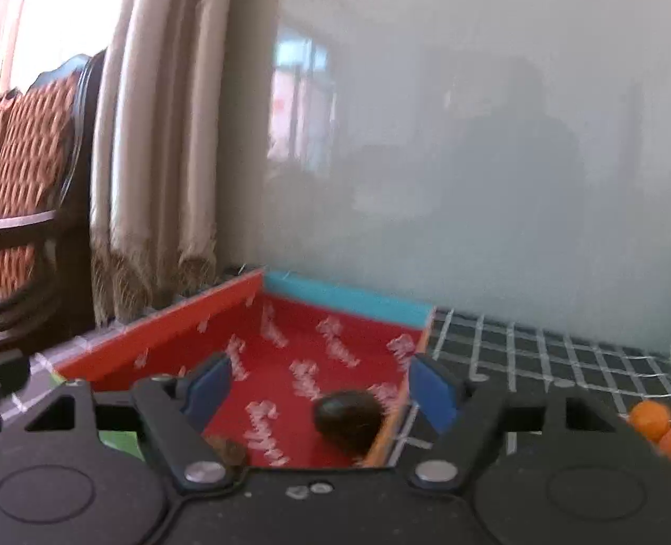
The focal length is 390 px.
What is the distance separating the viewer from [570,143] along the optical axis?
39.8 centimetres

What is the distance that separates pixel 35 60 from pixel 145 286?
125.7 centimetres

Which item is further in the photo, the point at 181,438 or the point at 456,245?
the point at 456,245

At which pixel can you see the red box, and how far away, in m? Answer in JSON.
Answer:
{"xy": [310, 357], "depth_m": 0.330}

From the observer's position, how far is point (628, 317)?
1.308ft

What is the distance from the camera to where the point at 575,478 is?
0.049m

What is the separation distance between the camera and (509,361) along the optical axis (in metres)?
0.354

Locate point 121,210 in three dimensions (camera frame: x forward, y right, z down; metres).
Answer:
(0.505, -0.310, -0.089)

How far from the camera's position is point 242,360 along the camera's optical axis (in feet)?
1.020

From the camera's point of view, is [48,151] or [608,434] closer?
[608,434]

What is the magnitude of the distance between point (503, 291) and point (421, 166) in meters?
0.189

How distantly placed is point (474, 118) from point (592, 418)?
448mm

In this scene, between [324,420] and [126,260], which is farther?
[126,260]

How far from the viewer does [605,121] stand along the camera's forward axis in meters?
0.371

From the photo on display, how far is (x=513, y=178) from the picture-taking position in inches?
17.21

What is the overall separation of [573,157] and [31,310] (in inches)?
33.87

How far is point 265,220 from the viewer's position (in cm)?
58.9

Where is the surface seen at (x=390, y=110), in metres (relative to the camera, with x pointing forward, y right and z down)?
(0.481, 0.073, -0.212)
